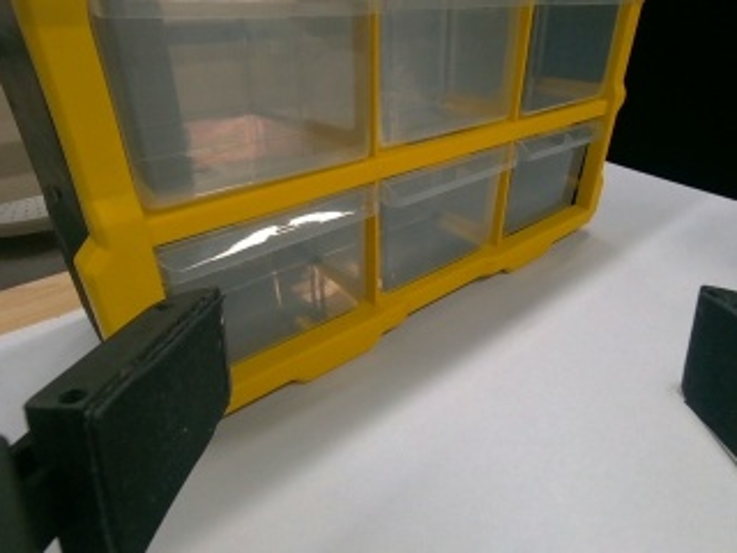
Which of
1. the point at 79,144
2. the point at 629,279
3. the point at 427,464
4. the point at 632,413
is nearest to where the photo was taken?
the point at 79,144

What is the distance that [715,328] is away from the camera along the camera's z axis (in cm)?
7.2

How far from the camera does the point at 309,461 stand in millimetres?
243

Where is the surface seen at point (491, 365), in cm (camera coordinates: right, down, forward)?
(7.5, 5.4, 30.0)

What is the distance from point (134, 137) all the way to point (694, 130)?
962 mm

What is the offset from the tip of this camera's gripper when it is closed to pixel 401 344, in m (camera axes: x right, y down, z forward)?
(0.004, 0.037, 0.204)

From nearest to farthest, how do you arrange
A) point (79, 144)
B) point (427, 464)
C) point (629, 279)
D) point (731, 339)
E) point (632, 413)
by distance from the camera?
point (731, 339) → point (79, 144) → point (427, 464) → point (632, 413) → point (629, 279)

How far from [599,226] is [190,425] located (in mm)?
460

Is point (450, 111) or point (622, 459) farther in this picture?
point (450, 111)

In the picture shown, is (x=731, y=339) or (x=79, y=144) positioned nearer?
(x=731, y=339)

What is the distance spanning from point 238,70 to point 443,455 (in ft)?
0.646

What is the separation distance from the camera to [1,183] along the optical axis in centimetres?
113.3

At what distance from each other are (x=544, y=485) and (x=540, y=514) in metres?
0.016

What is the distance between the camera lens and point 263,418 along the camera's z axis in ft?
0.872

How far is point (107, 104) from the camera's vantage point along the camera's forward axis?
171 mm

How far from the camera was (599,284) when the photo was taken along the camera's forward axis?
376mm

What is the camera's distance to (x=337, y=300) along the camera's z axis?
296 mm

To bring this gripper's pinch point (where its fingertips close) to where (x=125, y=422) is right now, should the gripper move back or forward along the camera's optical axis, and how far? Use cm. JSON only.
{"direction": "back", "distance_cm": 4.6}

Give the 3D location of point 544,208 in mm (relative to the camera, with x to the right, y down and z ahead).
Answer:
(150, -58, 415)

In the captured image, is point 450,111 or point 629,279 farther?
point 629,279

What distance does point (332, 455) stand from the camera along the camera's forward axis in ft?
0.807

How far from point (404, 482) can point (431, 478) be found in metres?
0.014

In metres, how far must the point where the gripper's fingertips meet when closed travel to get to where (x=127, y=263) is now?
0.136

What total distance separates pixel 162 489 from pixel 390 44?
224 mm

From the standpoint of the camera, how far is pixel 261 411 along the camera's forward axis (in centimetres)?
27.0

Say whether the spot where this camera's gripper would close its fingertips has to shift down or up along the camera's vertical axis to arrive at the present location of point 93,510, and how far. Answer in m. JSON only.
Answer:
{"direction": "down", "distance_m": 0.022}

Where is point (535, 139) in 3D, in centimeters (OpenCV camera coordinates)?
(11.9, -9.8, 34.7)
